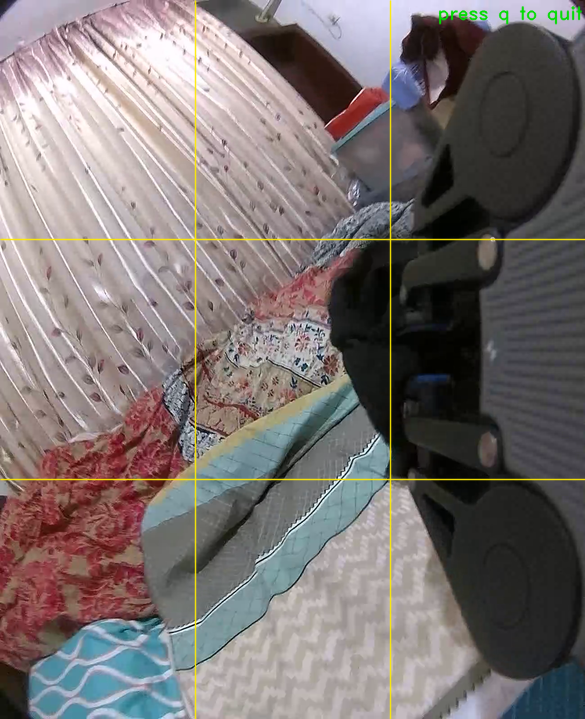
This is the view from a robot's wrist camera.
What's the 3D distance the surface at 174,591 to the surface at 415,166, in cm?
152.2 cm or so.
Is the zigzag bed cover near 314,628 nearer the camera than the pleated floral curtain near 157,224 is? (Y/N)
Y
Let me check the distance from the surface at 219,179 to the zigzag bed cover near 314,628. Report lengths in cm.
It's about 145.9 cm.
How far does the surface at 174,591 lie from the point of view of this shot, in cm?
43.3 cm, roughly.
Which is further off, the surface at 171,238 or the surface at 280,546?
The surface at 171,238, I'd say.
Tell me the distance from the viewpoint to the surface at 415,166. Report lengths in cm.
Close to 116.7 cm.
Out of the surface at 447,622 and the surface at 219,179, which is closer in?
The surface at 447,622.
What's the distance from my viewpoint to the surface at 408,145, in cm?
I'd say 113.3 cm.
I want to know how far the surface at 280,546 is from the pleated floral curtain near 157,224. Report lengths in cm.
Looks like 117.8 cm.
